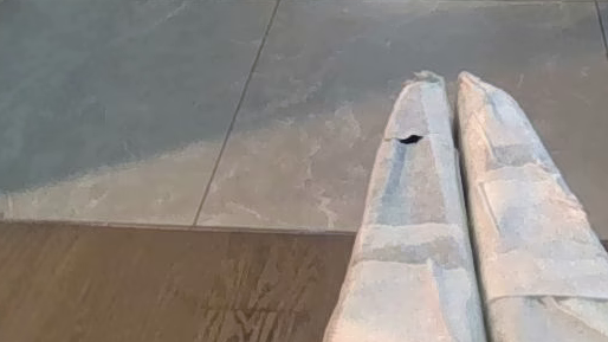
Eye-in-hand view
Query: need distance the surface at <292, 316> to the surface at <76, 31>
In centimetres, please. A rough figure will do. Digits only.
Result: 82
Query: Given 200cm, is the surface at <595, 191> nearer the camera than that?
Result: yes
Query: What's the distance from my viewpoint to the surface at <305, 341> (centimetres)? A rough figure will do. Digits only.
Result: 91
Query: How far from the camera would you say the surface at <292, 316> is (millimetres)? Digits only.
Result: 947
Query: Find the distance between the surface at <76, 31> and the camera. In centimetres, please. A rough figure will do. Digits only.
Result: 150
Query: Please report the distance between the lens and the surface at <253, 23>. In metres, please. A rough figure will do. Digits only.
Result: 1.47
